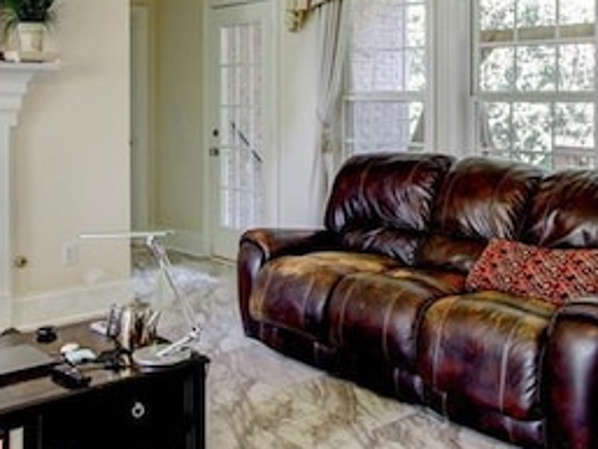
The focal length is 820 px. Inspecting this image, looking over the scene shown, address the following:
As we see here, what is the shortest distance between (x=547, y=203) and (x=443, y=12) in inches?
61.1

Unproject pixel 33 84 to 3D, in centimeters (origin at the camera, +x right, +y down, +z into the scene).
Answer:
(-153, -82, 482)

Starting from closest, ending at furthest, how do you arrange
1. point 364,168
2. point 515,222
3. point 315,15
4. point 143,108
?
point 515,222
point 364,168
point 315,15
point 143,108

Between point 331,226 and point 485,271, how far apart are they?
1251 millimetres

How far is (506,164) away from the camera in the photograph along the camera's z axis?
158 inches

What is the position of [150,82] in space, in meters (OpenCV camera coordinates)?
(-1.29, -1.25, 7.17)

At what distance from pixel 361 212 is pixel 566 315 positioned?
178 centimetres

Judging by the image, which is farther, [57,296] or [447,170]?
[57,296]

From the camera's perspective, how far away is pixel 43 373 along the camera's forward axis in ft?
8.37

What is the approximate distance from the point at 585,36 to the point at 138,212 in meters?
4.55

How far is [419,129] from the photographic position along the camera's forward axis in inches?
196

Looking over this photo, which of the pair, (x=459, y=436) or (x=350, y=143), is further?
(x=350, y=143)

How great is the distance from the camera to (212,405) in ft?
11.7

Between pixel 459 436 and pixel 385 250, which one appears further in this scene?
pixel 385 250

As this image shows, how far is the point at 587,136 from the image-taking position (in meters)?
4.07

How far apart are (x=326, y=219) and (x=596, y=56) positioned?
1715mm

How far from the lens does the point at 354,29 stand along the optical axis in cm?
529

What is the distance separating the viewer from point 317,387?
3.78 meters

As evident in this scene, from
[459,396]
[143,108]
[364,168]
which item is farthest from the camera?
[143,108]

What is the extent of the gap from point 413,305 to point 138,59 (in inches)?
180

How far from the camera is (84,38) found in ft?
16.3

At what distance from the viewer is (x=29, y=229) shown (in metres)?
4.88

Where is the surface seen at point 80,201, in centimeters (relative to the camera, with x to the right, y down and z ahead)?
(-131, -15, 507)
